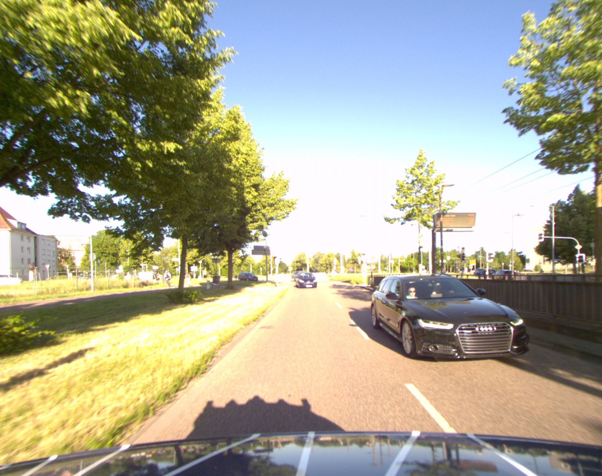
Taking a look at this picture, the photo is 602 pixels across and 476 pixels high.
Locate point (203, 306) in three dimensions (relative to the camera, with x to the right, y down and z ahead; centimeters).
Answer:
(-452, 324, 1428)

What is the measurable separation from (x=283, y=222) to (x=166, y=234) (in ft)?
42.4

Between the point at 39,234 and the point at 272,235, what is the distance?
3291 inches

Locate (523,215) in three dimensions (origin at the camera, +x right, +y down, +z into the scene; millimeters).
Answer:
(19017, -1828, 26236)

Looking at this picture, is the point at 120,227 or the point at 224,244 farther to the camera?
the point at 224,244

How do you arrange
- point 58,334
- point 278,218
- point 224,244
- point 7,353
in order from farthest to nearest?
point 278,218, point 224,244, point 58,334, point 7,353

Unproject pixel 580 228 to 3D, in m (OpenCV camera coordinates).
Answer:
(35.51, -1.14, 38.48)

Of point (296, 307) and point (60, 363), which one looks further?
point (296, 307)

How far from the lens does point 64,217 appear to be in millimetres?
9492

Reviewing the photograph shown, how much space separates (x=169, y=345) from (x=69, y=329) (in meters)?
5.06

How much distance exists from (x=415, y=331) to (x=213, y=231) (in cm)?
1991

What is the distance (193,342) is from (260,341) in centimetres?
163

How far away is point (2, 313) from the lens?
22.3ft

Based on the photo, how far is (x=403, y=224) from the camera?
1666 centimetres

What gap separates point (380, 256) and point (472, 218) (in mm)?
47708

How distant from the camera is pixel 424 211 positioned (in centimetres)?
1641

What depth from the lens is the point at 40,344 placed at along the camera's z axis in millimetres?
7603

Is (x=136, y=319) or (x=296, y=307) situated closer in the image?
(x=136, y=319)

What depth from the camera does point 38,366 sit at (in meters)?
5.72

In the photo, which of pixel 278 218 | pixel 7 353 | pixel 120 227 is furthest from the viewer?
pixel 278 218

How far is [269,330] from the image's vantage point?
29.8 feet

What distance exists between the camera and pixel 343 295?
19760mm

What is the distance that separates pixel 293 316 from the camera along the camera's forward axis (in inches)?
467
